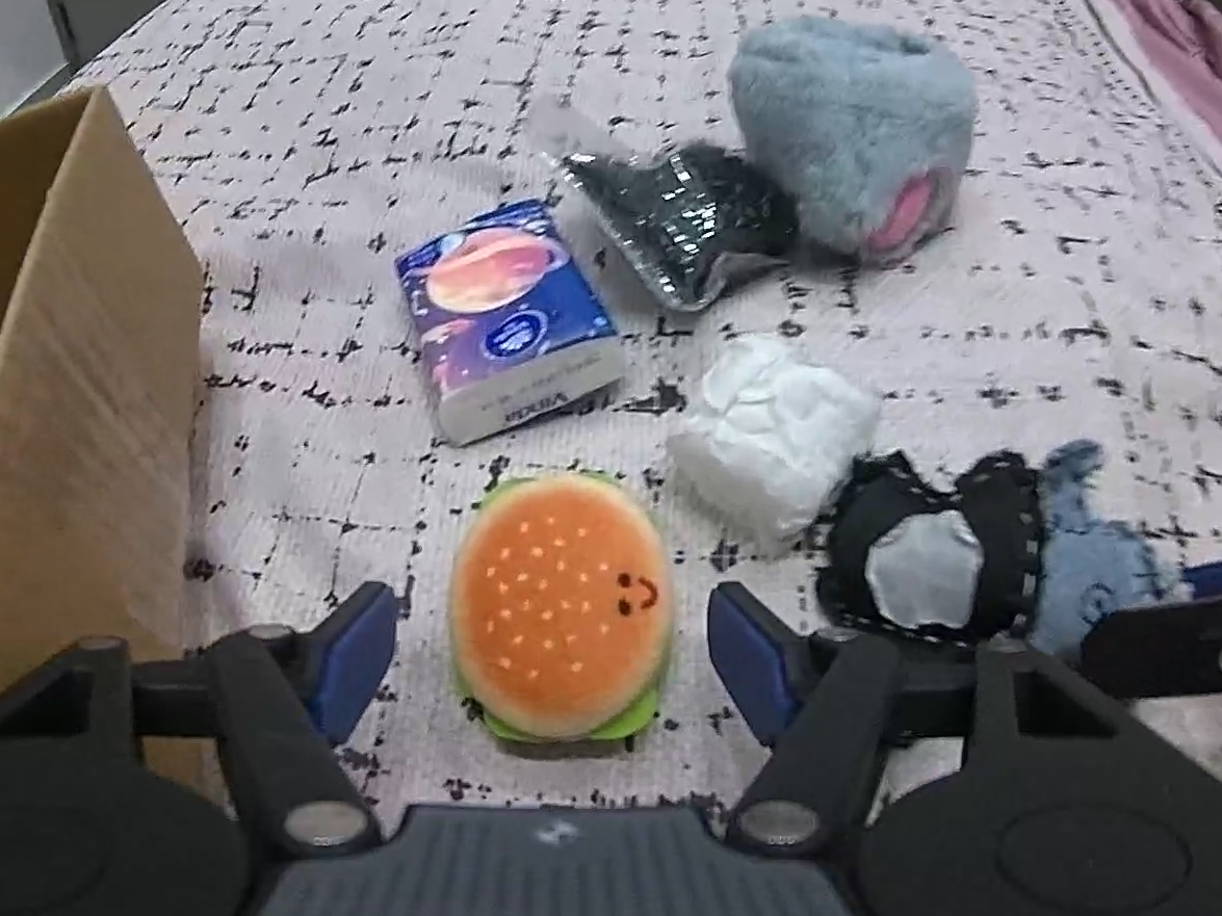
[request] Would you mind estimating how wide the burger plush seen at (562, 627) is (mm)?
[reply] roughly 48 millimetres
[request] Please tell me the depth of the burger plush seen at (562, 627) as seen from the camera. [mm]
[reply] roughly 155 millimetres
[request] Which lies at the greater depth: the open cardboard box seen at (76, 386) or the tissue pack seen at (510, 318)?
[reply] the tissue pack
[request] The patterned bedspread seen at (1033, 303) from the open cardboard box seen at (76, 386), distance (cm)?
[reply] roughly 25.3 centimetres
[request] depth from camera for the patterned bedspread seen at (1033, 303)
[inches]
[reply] roughly 8.0 inches
